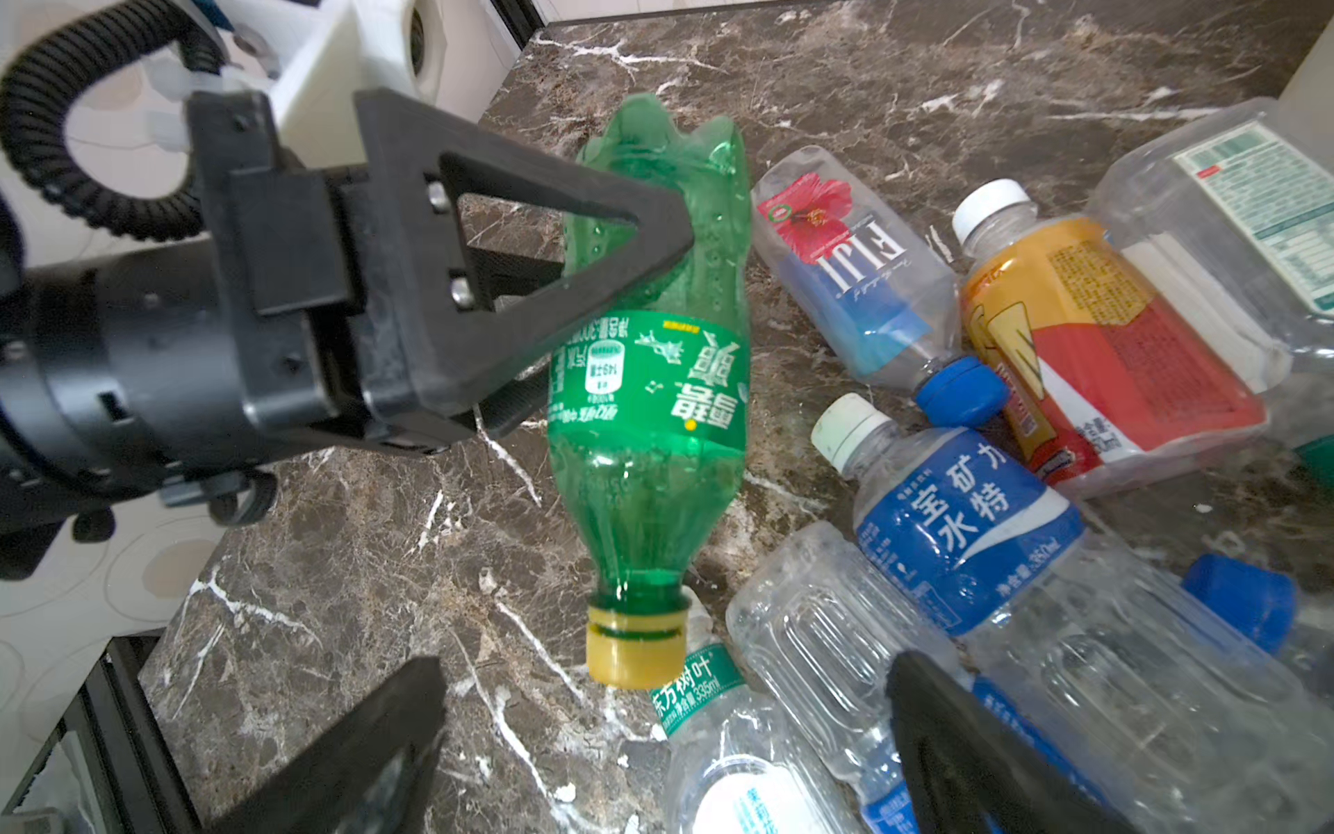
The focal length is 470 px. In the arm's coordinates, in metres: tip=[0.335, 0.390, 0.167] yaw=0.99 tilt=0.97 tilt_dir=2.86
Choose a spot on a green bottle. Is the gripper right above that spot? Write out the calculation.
Green bottle: pixel (650, 404)
Spot straight below the gripper: (764, 663)
Error right in the image ≈ -0.003 m
Error up in the image ≈ 0.059 m
Image right, in the arm's axes = (cos(yaw), sin(yaw)) = (cos(0.99), sin(0.99)) = (0.549, 0.836)
Image up, in the arm's axes = (-sin(yaw), cos(yaw)) = (-0.836, 0.549)
Move = error right * image right + error up * image up = -0.003 * (0.549, 0.836) + 0.059 * (-0.836, 0.549) = (-0.051, 0.030) m
Target = tip + move = (0.335, 0.390) + (-0.051, 0.030) = (0.284, 0.420) m
Length of the move = sqrt((-0.051)^2 + 0.030^2) = 0.059 m
Lined up (within 0.02 m)? 0.059 >= 0.02, so no
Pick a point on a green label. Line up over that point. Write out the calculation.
Green label: pixel (702, 687)
Spot straight below the gripper: (764, 663)
Error right in the image ≈ -0.028 m
Error up in the image ≈ -0.009 m
Image right, in the arm's axes = (cos(yaw), sin(yaw)) = (cos(0.99), sin(0.99)) = (0.549, 0.836)
Image up, in the arm's axes = (-sin(yaw), cos(yaw)) = (-0.836, 0.549)
Move = error right * image right + error up * image up = -0.028 * (0.549, 0.836) + (-0.009) * (-0.836, 0.549) = (-0.008, -0.028) m
Target = tip + move = (0.335, 0.390) + (-0.008, -0.028) = (0.327, 0.362) m
Length of the move = sqrt((-0.008)^2 + (-0.028)^2) = 0.029 m
Lined up already (within 0.02 m)? 0.029 >= 0.02, so no
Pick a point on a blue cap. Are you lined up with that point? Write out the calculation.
Blue cap: pixel (962, 393)
Spot straight below the gripper: (764, 663)
Error right in the image ≈ 0.090 m
Error up in the image ≈ 0.093 m
Image right, in the arm's axes = (cos(yaw), sin(yaw)) = (cos(0.99), sin(0.99)) = (0.549, 0.836)
Image up, in the arm's axes = (-sin(yaw), cos(yaw)) = (-0.836, 0.549)
Move = error right * image right + error up * image up = 0.090 * (0.549, 0.836) + 0.093 * (-0.836, 0.549) = (-0.028, 0.126) m
Target = tip + move = (0.335, 0.390) + (-0.028, 0.126) = (0.307, 0.516) m
Length of the move = sqrt((-0.028)^2 + 0.126^2) = 0.129 m
Lined up (within 0.02 m)? 0.129 >= 0.02, so no
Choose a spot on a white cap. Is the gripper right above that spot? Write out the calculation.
White cap: pixel (990, 208)
Spot straight below the gripper: (764, 663)
Error right in the image ≈ 0.121 m
Error up in the image ≈ 0.174 m
Image right, in the arm's axes = (cos(yaw), sin(yaw)) = (cos(0.99), sin(0.99)) = (0.549, 0.836)
Image up, in the arm's axes = (-sin(yaw), cos(yaw)) = (-0.836, 0.549)
Move = error right * image right + error up * image up = 0.121 * (0.549, 0.836) + 0.174 * (-0.836, 0.549) = (-0.079, 0.197) m
Target = tip + move = (0.335, 0.390) + (-0.079, 0.197) = (0.256, 0.587) m
Length of the move = sqrt((-0.079)^2 + 0.197^2) = 0.212 m
Lined up (within 0.02 m)? 0.212 >= 0.02, so no
